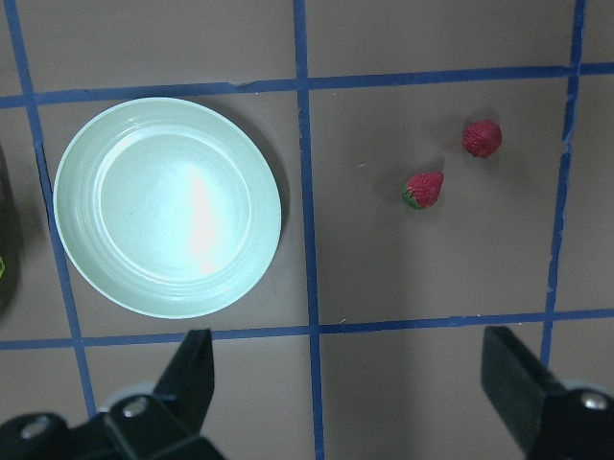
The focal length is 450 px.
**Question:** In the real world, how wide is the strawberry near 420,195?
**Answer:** 0.029m

